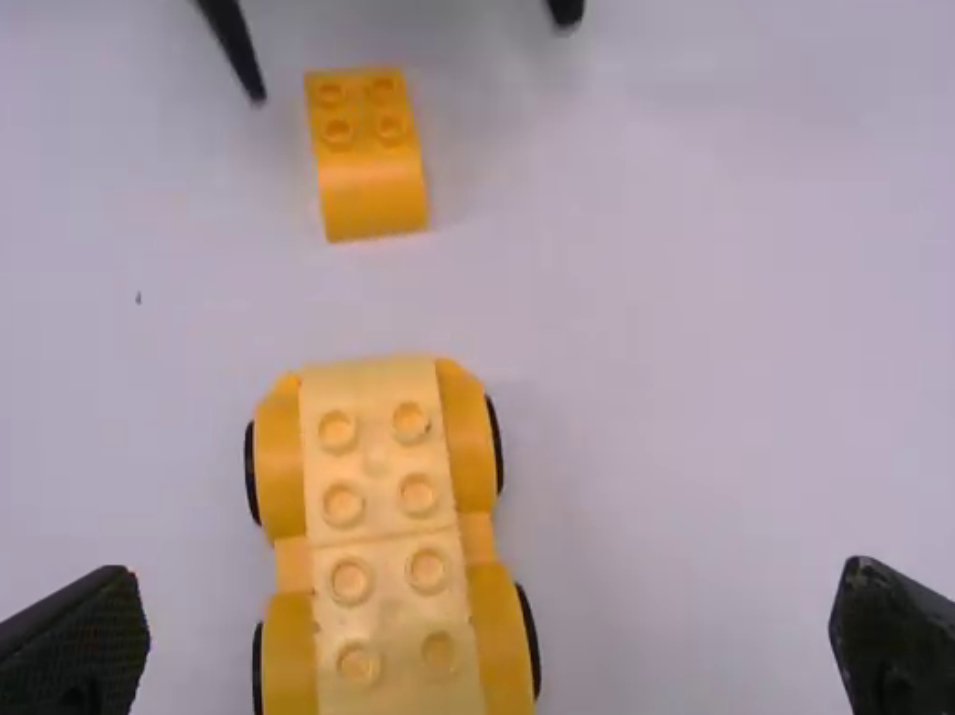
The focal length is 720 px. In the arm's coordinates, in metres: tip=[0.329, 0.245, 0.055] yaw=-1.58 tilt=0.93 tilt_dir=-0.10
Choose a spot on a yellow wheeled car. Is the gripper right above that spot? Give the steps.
Yellow wheeled car: pixel (386, 571)
Spot straight below the gripper: (456, 637)
Gap right in the picture ≈ -0.014 m
Gap up in the picture ≈ 0.013 m
Picture right, in the arm's axes = (cos(yaw), sin(yaw)) = (cos(-1.58), sin(-1.58)) = (-0.009, -1.000)
Picture up, in the arm's axes = (-sin(yaw), cos(yaw)) = (1.000, -0.009)
Move = gap right × picture right + gap up × picture up = -0.014 × (-0.009, -1.000) + 0.013 × (1.000, -0.009) = (0.013, 0.014) m
Goal = tip + move = (0.329, 0.245) + (0.013, 0.014) = (0.342, 0.259) m
Length of the move = √(0.013² + 0.014²) = 0.019 m
Lined up (within 0.02 m)? 0.019 < 0.02, so yes
